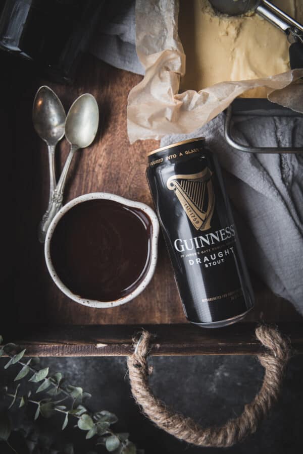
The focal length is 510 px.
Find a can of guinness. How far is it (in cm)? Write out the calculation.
Position in the image: (199, 233)
Opposite edges: (175, 144), (225, 324)
Apparent size = √((225 − 175)² + (324 − 144)²) = 187 px
Real size ≈ 15.3 cm
Distance from the camera = focal length × real size ÷ apparent size = 510 × 15.3 ÷ 187 = 41.7 cm
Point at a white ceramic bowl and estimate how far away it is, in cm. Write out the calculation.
Position in the image: (152, 249)
Opposite edges: (65, 294), (141, 203)
Apparent size = √((141 − 65)² + (294 − 203)²) = 119 px
Real size ≈ 10.2 cm
Distance from the camera = focal length × real size ÷ apparent size = 510 × 10.2 ÷ 119 = 43.7 cm
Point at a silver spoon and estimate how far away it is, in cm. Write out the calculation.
Position in the image: (48, 132)
Opposite edges: (43, 239), (48, 87)
Apparent size = √((48 − 43)² + (239 − 87)²) = 152 px
Real size ≈ 14.3 cm
Distance from the camera = focal length × real size ÷ apparent size = 510 × 14.3 ÷ 152 = 48.0 cm
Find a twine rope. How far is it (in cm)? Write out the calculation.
Position in the image: (233, 424)
Opposite edges: (139, 405), (282, 382)
Apparent size = √((282 − 139)² + (405 − 382)²) = 145 px
Real size ≈ 12.0 cm
Distance from the camera = focal length × real size ÷ apparent size = 510 × 12.0 ÷ 145 = 42.2 cm
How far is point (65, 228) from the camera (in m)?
0.458
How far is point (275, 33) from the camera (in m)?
0.460
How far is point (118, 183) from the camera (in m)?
0.483
